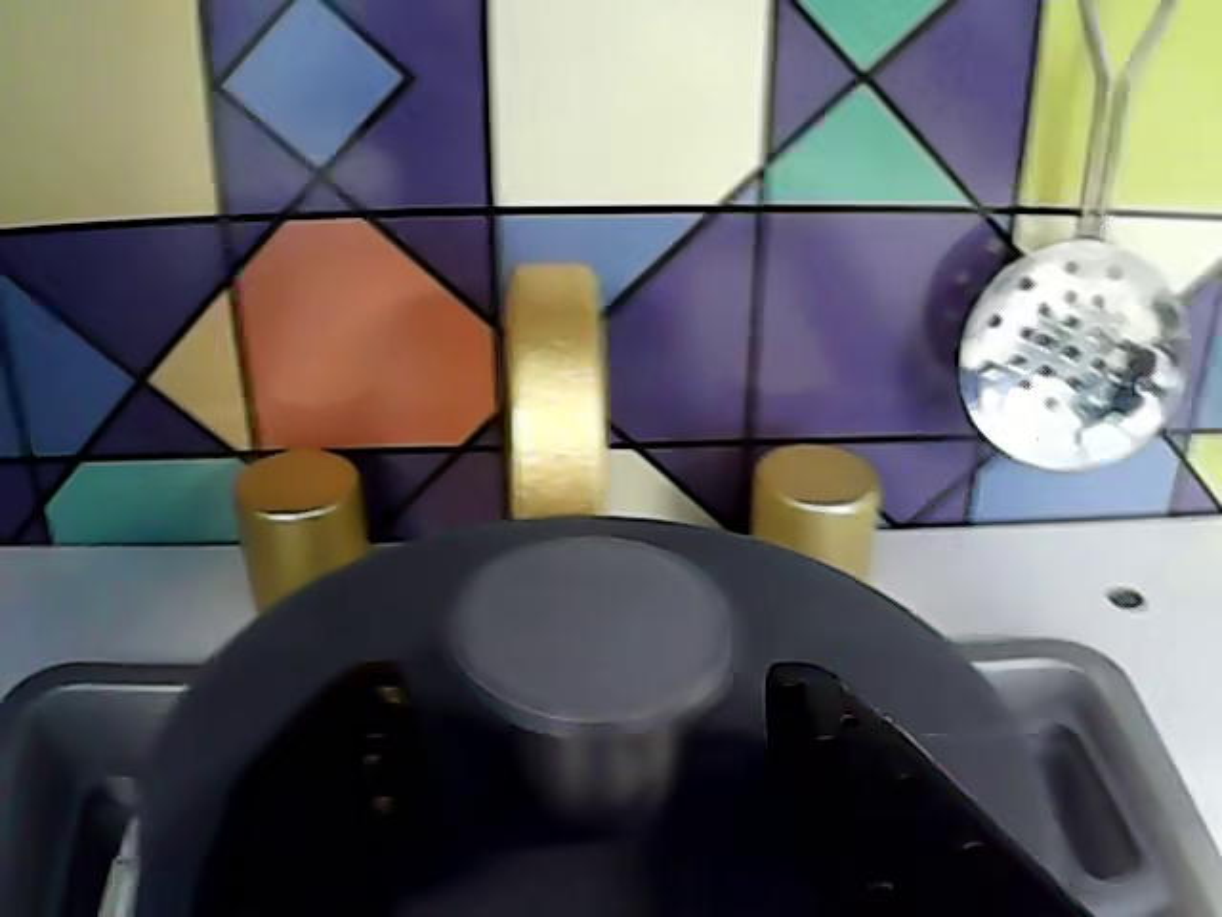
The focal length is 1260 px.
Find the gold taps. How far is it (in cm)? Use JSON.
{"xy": [556, 392], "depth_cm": 18.5}
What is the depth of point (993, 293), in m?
0.248
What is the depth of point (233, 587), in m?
0.268
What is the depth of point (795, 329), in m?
0.260
